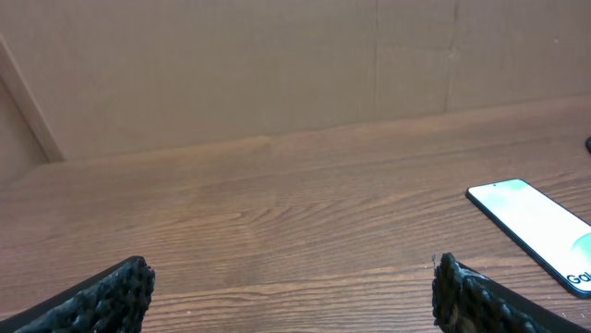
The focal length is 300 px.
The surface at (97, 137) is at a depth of 62.7 centimeters.
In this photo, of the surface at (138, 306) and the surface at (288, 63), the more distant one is the surface at (288, 63).
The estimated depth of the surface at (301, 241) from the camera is 34.6 centimeters.
